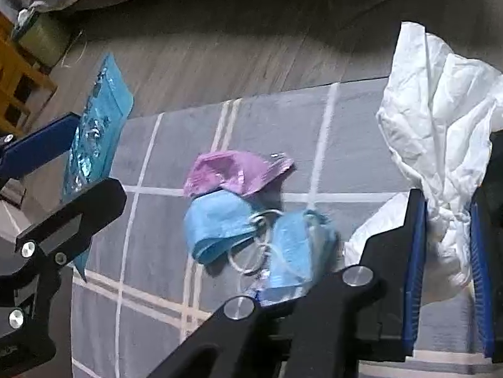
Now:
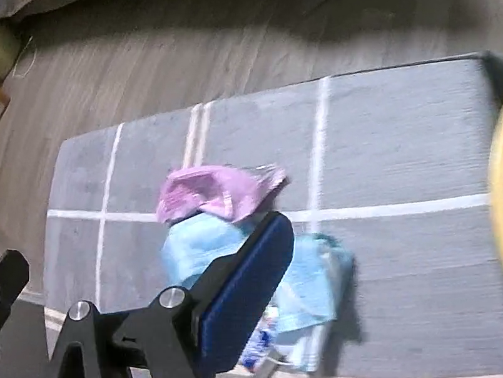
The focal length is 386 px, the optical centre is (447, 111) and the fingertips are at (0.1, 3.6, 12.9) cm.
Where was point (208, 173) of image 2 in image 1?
[228, 156]
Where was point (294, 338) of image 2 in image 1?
[279, 295]
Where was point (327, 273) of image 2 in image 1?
[310, 243]
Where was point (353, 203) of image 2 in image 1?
[347, 189]
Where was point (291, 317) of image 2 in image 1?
[277, 277]
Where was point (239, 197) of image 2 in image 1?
[250, 177]
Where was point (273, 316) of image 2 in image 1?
[265, 277]
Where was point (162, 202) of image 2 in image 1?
[190, 179]
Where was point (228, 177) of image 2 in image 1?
[244, 159]
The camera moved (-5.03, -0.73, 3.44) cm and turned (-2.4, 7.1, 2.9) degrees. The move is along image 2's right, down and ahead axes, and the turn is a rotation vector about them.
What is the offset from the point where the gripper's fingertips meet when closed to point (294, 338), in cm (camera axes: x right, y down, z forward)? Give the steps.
In image 1: (279, 295)
Lens distortion: noticeable, but triangulation still works here
Without the rotation = (279, 295) rotated by (2.4, -7.1, -2.9) degrees = (233, 296)
Parallax in x = 233 - 294 = -61 px
Pixels from centre = 233 - 447 = -214 px
Depth = (focal length * move right - pixels from centre * move ahead) / parallax = (386 * (-5.03) - (-214) * 3.44) / (-61) = (-1941.58 - (-736.16)) / (-61) = -1205.42 / (-61) = 19.8 cm
Right of the camera ~ -9.5 cm
Down from the camera ~ 14.3 cm
From the fingertips = (right, down, depth) - fingertips = (-9.5, 14.3, 19.8) - (0.1, 3.6, 12.9) = (-9.6, 10.7, 6.9) cm
Would closing now pinch that exact spot? no
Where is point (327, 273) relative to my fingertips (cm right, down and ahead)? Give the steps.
In image 1: (310, 243)
Lens distortion: noticeable, but triangulation still works here
Without the rotation = (310, 243) rotated by (2.4, -7.1, -2.9) degrees = (263, 240)
Parallax in x = 263 - 327 = -64 px
Pixels from centre = 263 - 447 = -184 px
Depth = (focal length * move right - pixels from centre * move ahead) / parallax = (386 * (-5.03) - (-184) * 3.44) / (-64) = (-1941.58 - (-632.96)) / (-64) = -1308.62 / (-64) = 20.4 cm
Right of the camera ~ -7.0 cm
Down from the camera ~ 9.5 cm
From the fingertips = (right, down, depth) - fingertips = (-7.0, 9.5, 20.4) - (0.1, 3.6, 12.9) = (-7.1, 5.9, 7.5) cm
Would closing now pinch that exact spot? no
